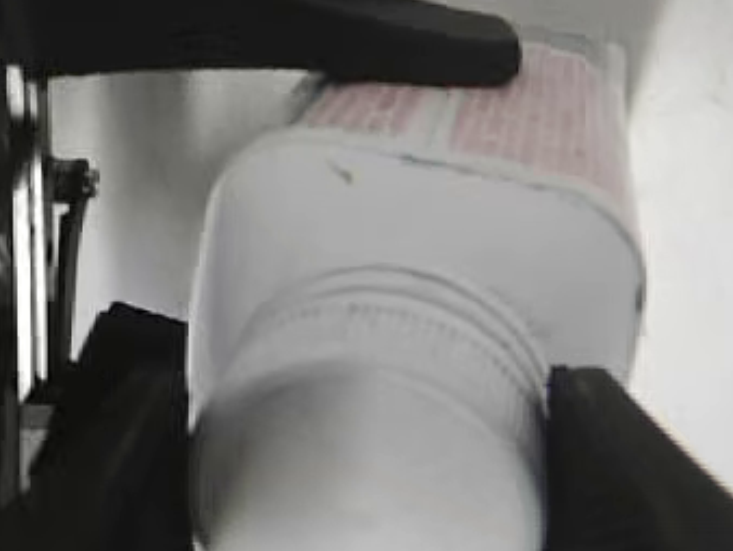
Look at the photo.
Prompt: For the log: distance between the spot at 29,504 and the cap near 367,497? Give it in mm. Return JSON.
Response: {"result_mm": 34}

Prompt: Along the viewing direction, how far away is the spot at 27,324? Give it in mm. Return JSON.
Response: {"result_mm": 183}

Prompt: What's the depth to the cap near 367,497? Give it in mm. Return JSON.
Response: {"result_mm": 109}

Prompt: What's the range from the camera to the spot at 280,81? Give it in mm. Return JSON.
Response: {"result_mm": 220}

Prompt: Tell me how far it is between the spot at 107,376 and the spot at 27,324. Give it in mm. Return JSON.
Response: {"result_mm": 16}

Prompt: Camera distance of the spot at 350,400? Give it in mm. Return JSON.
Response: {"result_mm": 106}

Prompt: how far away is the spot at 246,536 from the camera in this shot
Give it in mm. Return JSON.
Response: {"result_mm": 113}

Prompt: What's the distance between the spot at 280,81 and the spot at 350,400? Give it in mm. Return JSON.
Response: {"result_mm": 126}

